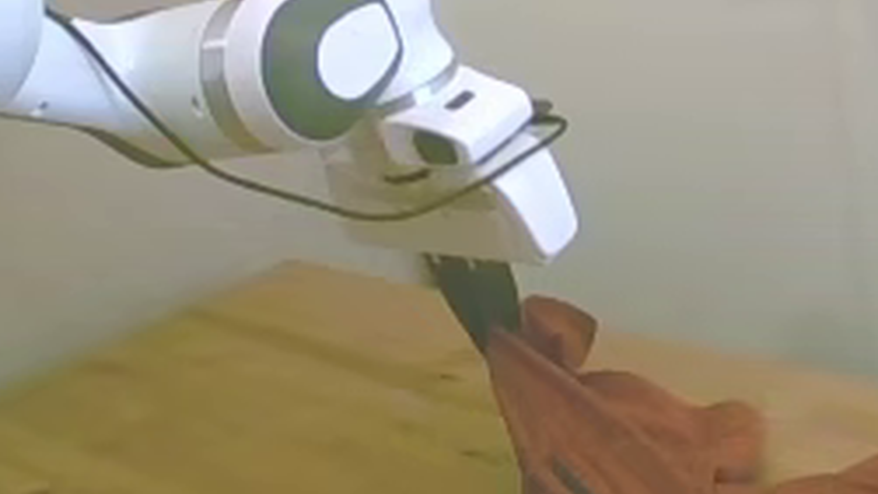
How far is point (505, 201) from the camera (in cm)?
83.6
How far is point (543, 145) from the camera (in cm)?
85.2
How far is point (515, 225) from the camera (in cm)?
85.1
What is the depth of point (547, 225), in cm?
84.4
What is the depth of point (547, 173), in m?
0.848
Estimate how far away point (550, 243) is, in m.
0.845
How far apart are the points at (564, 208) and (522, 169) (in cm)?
3.9
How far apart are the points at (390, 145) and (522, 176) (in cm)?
8.6
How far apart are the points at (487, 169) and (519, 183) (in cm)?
2.1
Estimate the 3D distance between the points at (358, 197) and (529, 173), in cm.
16.7
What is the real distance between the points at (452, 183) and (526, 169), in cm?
6.1
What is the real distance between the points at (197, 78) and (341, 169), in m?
0.195
